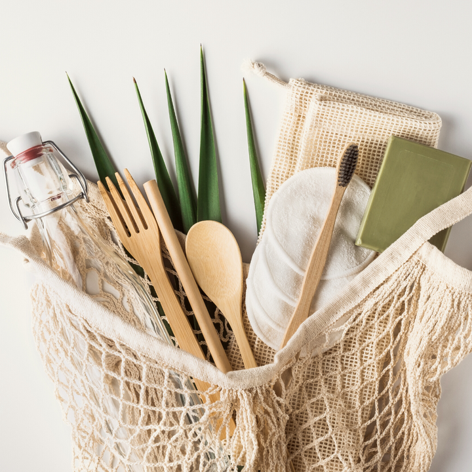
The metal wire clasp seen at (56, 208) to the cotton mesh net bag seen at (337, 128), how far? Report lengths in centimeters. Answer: approximately 19.7 centimeters
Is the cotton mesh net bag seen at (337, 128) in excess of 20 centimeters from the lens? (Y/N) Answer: Y
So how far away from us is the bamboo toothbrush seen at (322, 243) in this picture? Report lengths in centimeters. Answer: approximately 39.1 centimeters
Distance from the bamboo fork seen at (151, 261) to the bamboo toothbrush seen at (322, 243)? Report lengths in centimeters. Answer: approximately 12.4 centimeters
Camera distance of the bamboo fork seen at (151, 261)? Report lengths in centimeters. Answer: approximately 41.9 centimeters
